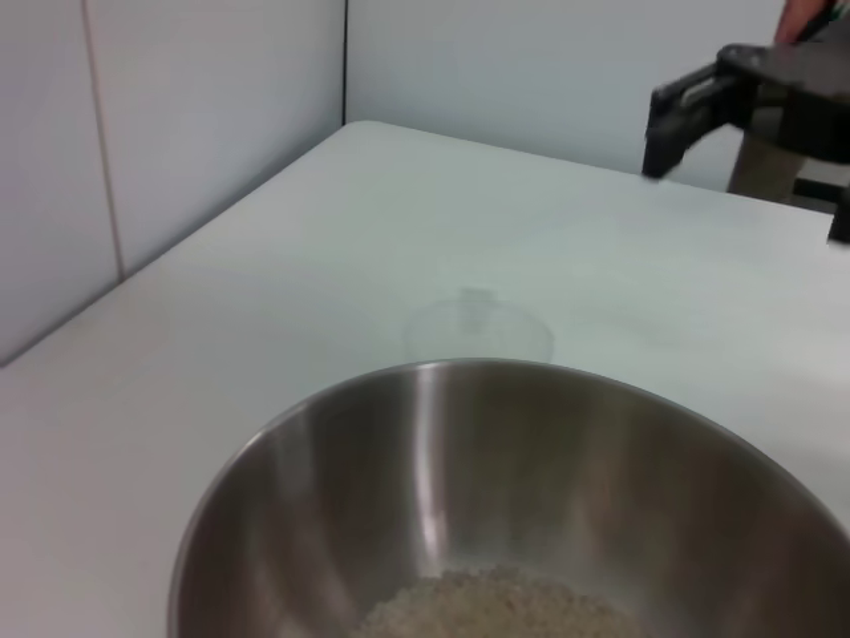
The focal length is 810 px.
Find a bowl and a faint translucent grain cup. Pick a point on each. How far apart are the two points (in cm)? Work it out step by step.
Bowl: pixel (438, 480), depth ≈ 34.8 cm
Faint translucent grain cup: pixel (478, 326), depth ≈ 52.2 cm
Offset across the image ≈ 7.2 cm
Depth offset = 52.2 − 34.8 = 17.4 cm
Distance = √(offset across the image² + depth offset²) = √(7.2² + 17.4²) = 18.8 cm
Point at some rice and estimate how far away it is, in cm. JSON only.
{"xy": [505, 605], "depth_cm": 34.2}
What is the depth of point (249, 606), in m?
0.28
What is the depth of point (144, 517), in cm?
37.2
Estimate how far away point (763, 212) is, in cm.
69.8
